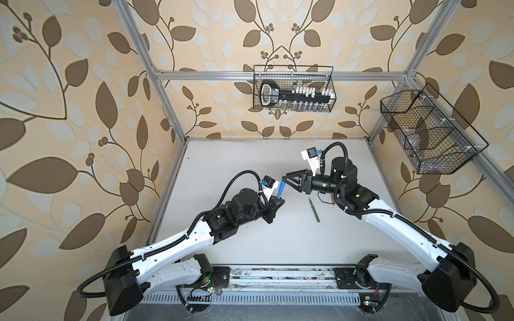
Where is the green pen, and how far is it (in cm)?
(315, 213), 91.3 cm
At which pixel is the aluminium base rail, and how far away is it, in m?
(245, 286), 0.740 m
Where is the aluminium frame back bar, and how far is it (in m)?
(315, 75), 0.915 m
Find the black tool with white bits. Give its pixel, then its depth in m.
(306, 92), 0.832 m
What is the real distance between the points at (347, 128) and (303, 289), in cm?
88.8
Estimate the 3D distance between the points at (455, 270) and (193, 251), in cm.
56.6
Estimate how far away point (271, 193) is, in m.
0.631
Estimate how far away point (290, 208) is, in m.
0.939
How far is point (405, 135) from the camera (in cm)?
71.1
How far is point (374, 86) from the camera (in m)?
0.988
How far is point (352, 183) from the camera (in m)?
0.569
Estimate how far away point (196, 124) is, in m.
1.183
